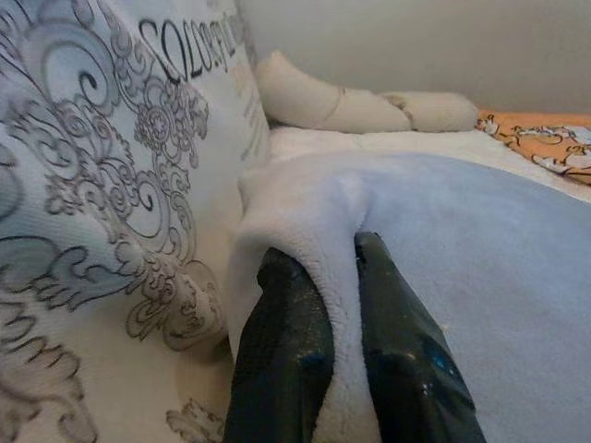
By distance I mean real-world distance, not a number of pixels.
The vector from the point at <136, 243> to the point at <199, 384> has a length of 128 millimetres.
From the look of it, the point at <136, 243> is 224 millimetres from the camera.
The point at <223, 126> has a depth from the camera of 515 millimetres.
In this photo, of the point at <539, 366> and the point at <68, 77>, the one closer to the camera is the point at <539, 366>.
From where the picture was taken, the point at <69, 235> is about 171 millimetres away.
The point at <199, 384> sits 287 millimetres from the camera.
